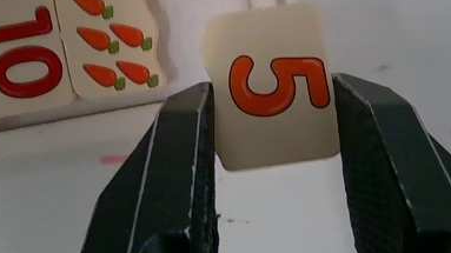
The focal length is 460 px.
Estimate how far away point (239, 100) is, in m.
0.099
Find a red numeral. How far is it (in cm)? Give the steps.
Position in the image: (286, 67)
Opposite edges: (279, 58), (279, 113)
Size in pixels = 113 - 58 = 55 px
Physical size: about 1.2 cm
Distance from the camera = focal length * physical size / size in pixels = 460 * 1.2 / 55 = 10.0 cm
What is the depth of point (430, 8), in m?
0.138
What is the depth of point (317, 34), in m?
0.100
